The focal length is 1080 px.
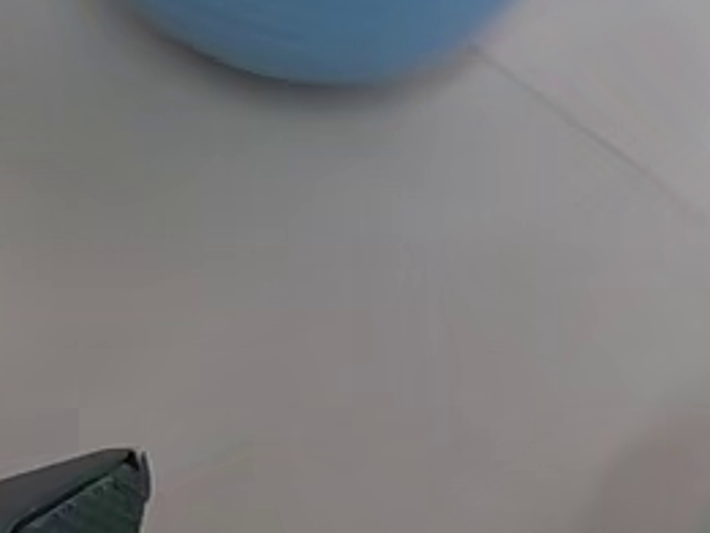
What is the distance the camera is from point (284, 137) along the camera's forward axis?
25.7 cm

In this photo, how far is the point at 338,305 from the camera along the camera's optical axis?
0.23m

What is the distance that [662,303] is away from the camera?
0.27m

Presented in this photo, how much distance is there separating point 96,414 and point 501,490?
0.08 meters

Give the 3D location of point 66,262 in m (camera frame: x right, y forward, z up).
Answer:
(-0.057, 0.217, 0.001)

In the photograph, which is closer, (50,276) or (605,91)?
(50,276)

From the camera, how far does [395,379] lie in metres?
0.23

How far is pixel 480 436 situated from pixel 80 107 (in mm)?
114

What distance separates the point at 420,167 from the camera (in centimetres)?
26.6

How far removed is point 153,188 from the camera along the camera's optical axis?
23.6 cm

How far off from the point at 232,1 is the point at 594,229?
0.357 feet

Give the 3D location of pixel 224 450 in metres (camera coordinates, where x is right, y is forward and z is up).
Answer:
(-0.025, 0.204, -0.035)

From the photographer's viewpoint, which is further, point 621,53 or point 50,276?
point 621,53

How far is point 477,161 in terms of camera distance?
0.899ft

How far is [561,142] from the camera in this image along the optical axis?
0.949 feet

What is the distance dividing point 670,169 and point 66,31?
162mm

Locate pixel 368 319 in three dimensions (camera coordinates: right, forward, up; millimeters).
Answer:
(3, 234, -12)

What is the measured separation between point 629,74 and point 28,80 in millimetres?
168

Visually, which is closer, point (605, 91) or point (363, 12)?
point (363, 12)

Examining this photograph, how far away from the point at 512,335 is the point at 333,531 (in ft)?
0.22

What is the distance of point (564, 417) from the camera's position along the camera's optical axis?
235mm
